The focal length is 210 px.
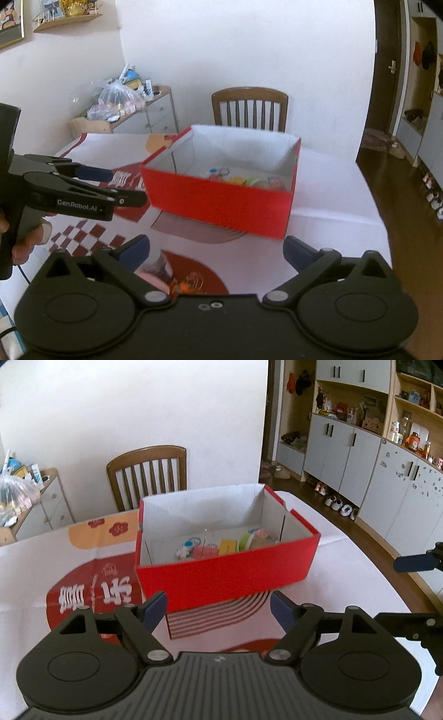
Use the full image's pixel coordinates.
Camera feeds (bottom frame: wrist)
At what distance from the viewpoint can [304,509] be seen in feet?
1.93

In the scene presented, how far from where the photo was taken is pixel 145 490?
45.40 inches

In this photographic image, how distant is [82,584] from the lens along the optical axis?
346 mm

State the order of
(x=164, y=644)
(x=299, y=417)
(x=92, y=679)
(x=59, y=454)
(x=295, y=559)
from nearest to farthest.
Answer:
1. (x=92, y=679)
2. (x=164, y=644)
3. (x=295, y=559)
4. (x=59, y=454)
5. (x=299, y=417)

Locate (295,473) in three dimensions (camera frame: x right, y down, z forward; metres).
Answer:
(1.074, -0.991, 2.663)

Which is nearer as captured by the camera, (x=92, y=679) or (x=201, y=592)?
(x=92, y=679)

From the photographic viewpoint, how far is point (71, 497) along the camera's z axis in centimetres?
99.3

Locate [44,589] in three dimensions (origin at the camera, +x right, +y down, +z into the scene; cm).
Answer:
(-38.1, 10.1, 32.7)

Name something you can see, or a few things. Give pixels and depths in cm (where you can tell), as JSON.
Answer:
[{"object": "table", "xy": [25, 570]}, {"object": "wooden chair", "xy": [146, 477], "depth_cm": 112.0}, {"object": "open red box", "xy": [227, 570], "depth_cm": 28.1}]

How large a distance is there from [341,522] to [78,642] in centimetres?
231.1

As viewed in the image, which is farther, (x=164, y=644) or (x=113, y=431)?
(x=113, y=431)

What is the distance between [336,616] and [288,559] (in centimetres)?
22.7

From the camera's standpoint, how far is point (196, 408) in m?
0.97

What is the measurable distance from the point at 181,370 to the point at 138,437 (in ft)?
1.46

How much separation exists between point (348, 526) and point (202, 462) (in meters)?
1.62

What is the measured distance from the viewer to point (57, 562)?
1.294ft

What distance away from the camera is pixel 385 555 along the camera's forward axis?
1526 millimetres

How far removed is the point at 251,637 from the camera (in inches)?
11.75
